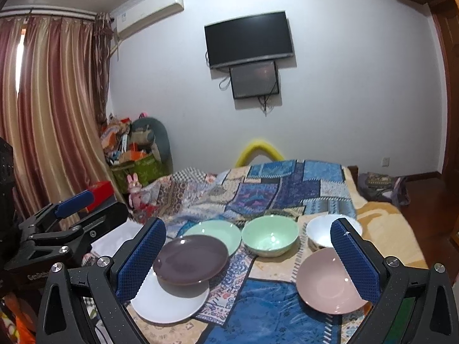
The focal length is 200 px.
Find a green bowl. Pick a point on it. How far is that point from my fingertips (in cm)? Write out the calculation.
Where the fingertips would meet: pixel (249, 220), depth ≈ 12.9 cm
Green bowl: pixel (269, 235), depth ≈ 51.2 cm
Forward = object depth - fingertip depth = 51.2 - 12.9 = 38.3 cm
Right of the fingertips ≈ 6.0 cm
Down from the fingertips ≈ 15.2 cm
Total distance = √(forward² + right² + down²) = √(38.3² + 6.0² + 15.2²) = 41.6 cm
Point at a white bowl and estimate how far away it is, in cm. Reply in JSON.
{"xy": [319, 226], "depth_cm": 48.6}
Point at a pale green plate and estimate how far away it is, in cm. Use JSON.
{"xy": [224, 230], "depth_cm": 57.6}
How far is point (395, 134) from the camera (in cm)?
148.4
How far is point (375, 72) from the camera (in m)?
1.34
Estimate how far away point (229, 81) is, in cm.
161.5
